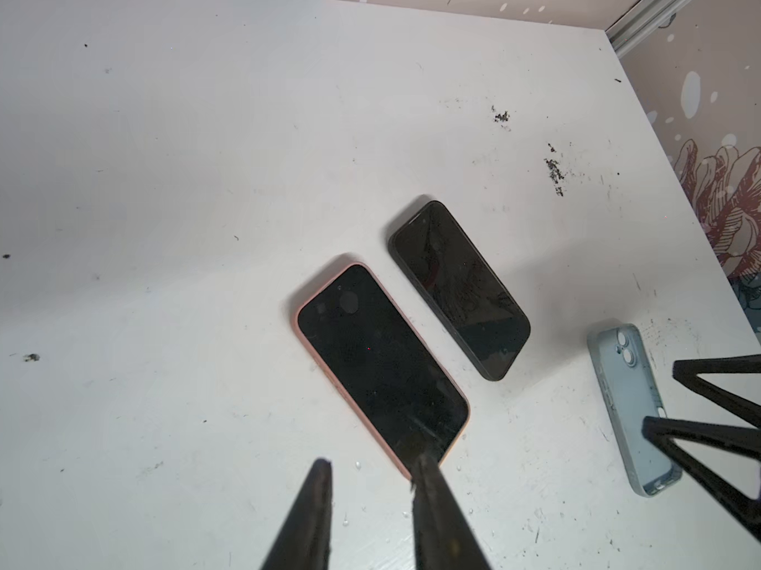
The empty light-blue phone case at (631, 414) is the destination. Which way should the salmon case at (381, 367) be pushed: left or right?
right

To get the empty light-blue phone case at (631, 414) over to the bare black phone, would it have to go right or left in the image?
left

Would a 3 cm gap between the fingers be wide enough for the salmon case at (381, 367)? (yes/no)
no

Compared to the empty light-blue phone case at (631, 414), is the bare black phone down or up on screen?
up

